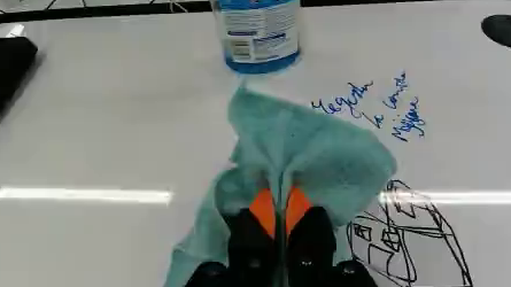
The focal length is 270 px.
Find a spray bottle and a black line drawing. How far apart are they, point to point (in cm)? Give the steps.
Spray bottle: pixel (257, 28), depth ≈ 33.7 cm
Black line drawing: pixel (423, 258), depth ≈ 25.0 cm
Offset across the image ≈ 29.6 cm
Depth offset = 33.7 - 25.0 = 8.7 cm
Total distance = √(offset across the image² + depth offset²) = √(29.6² + 8.7²) = 30.9 cm
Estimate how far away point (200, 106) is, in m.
0.367
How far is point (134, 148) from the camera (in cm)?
33.2
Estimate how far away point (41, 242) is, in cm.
27.2
